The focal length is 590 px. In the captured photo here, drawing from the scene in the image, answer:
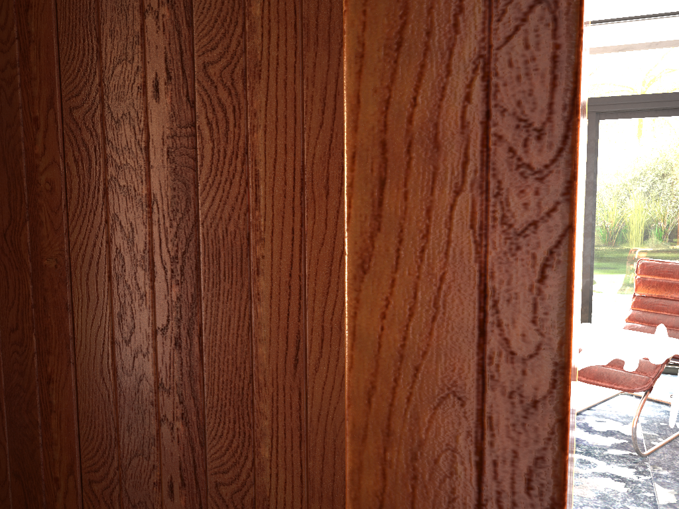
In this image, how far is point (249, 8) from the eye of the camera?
1088 millimetres

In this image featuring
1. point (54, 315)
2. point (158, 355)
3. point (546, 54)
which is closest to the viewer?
point (546, 54)

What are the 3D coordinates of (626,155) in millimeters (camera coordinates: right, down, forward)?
(2119, -731, 4334)

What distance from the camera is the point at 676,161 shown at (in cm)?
422

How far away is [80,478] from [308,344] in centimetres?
71

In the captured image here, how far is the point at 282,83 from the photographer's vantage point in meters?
1.08

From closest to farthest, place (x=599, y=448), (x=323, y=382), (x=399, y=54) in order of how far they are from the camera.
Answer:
(x=399, y=54) < (x=323, y=382) < (x=599, y=448)

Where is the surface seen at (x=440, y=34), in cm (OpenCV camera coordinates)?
(6, -14, 38)

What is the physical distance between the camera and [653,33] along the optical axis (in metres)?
4.16

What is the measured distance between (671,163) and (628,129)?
38cm

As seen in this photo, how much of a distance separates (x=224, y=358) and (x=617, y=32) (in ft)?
13.8

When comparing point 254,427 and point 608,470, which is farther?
point 608,470

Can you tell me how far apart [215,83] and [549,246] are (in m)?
0.91

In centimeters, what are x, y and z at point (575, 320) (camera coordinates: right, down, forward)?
(19, 5, 48)

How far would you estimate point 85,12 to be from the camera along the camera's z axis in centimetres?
124

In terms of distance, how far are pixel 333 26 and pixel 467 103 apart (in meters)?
0.73

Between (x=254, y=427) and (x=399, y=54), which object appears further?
(x=254, y=427)

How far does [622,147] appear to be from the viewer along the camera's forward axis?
434cm

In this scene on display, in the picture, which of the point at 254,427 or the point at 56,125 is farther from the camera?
the point at 56,125

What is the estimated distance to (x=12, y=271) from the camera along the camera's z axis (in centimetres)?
140

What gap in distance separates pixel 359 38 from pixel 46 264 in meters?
1.19

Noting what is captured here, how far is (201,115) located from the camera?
115 cm

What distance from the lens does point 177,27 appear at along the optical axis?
115 cm
